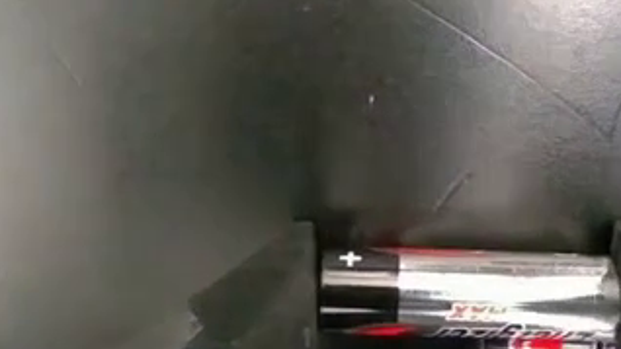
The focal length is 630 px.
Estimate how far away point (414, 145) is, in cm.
11.1
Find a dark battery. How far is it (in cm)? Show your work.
Pixel: (454, 293)
Endpoints: (467, 338), (470, 253)
Span in the image = sqrt((470 - 467)^2 + (338 - 253)^2) = 85 px
True span: about 1.5 cm
Depth = focal length * true span / span in the image = 630 * 1.5 / 85 = 11.1 cm
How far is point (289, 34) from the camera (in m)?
0.106
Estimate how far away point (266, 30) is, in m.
0.106
